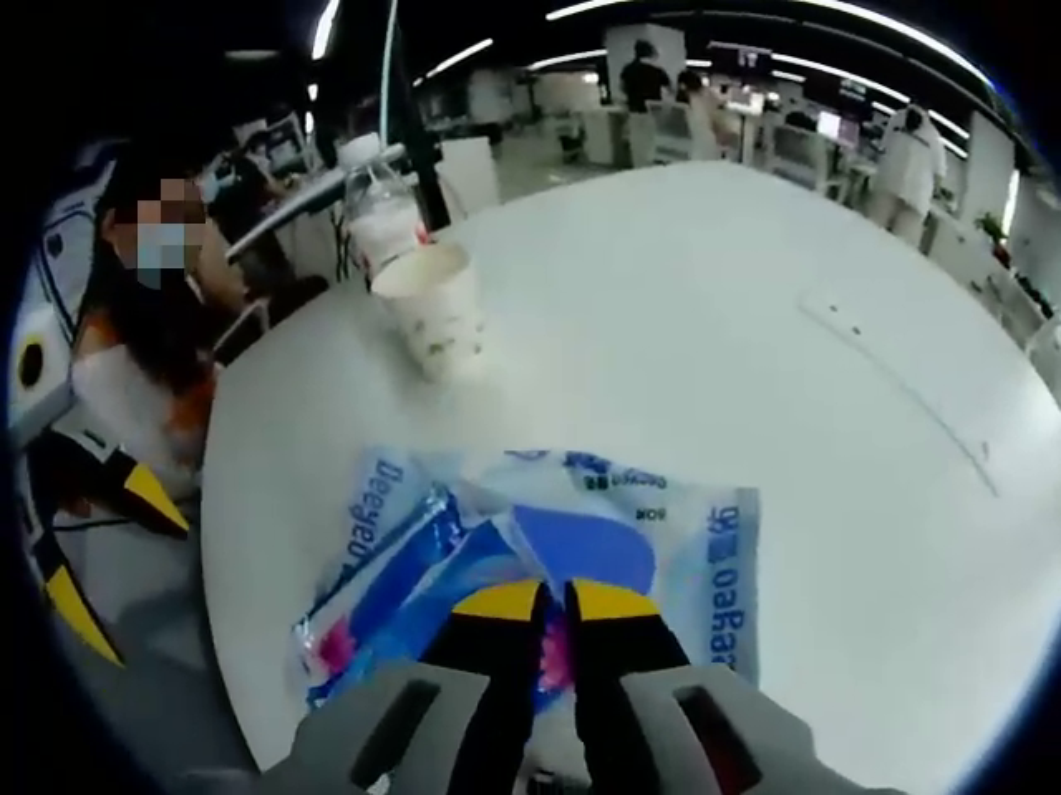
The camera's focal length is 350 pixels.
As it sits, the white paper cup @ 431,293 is 8.0 cm tall.
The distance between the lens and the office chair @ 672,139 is 206.0 cm.
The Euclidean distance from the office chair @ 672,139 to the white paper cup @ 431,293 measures 304.7 cm.
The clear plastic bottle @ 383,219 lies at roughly 19.7 cm from the camera.
